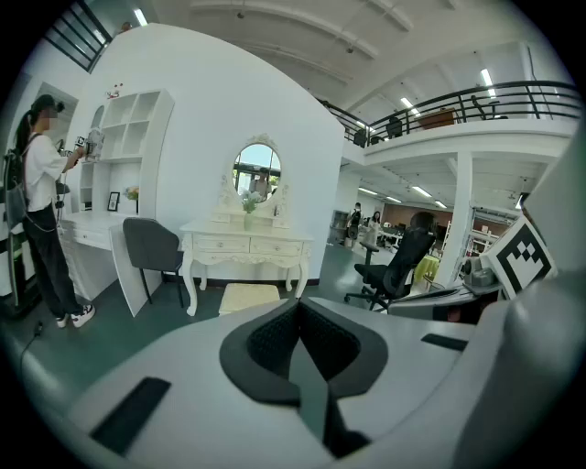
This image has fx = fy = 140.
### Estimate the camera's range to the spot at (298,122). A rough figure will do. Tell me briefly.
About 4 feet from the camera.

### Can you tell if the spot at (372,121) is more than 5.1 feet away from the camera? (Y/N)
Y

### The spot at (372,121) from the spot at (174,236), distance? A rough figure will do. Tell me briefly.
I'd say 18 feet.

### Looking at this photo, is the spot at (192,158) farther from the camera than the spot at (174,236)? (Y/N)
Y

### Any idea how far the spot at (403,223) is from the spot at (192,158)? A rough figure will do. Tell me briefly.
I get 25 feet.

